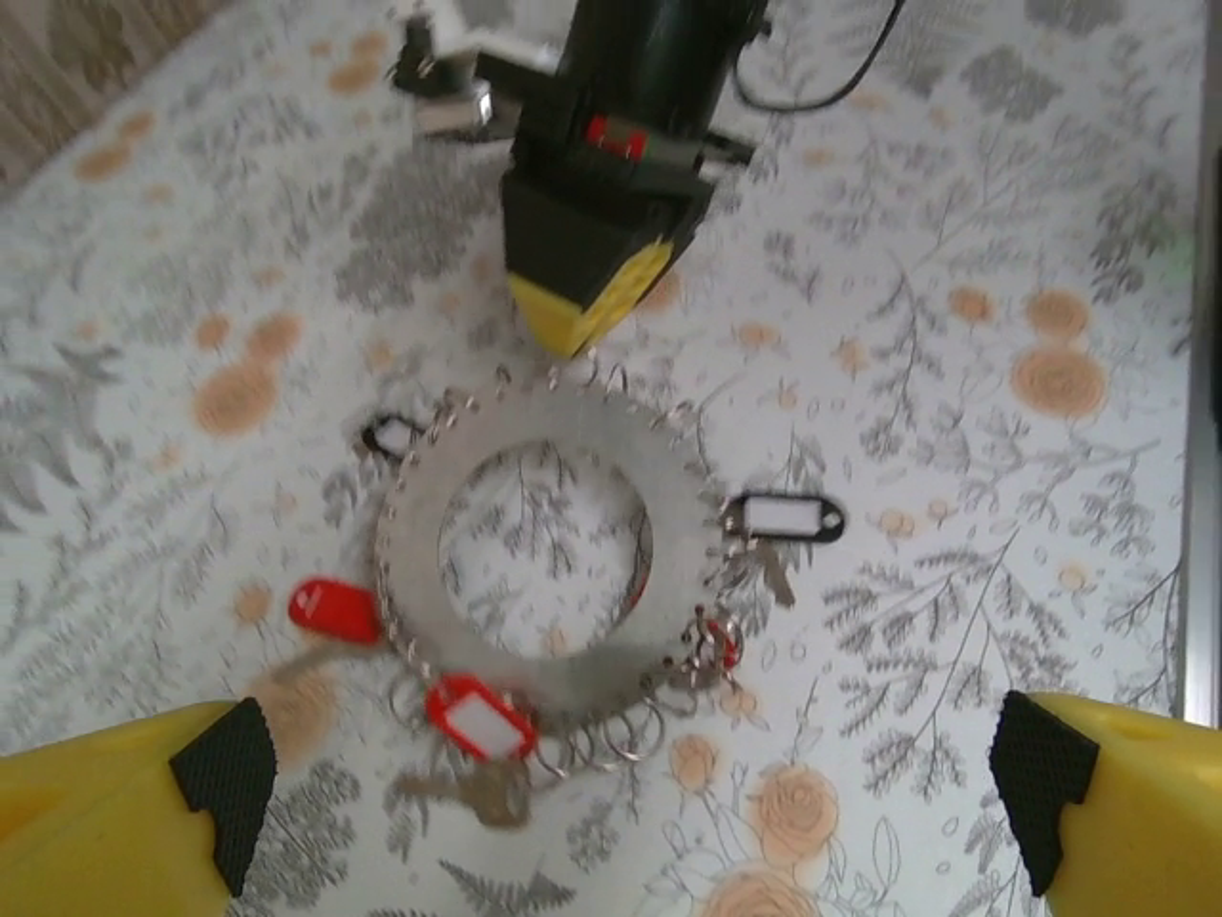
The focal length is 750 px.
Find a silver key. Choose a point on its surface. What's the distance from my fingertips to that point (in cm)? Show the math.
Where the fingertips would meet: at (631, 732), depth ≈ 9.4 cm
Silver key: at (493, 791), depth ≈ 27.1 cm
Forward = object depth − fingertip depth = 27.1 − 9.4 = 17.7 cm
Right of the fingertips ≈ -4.7 cm
Down from the fingertips ≈ 8.7 cm
Total distance = √(forward² + right² + down²) = √(17.7² + (-4.7)² + 8.7²) = 20.3 cm
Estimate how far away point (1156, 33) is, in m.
0.451
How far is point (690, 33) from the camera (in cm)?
23.1
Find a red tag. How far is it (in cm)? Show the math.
Pixel: (337, 610)
Opposite edges: (330, 635), (346, 583)
Size in pixels = √((346 − 330)² + (635 − 583)²) = 54 px
True size ≈ 2.1 cm
Distance = focal length × true size ÷ size in pixels = 750 × 2.1 ÷ 54 = 29.2 cm
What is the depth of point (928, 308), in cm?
36.3
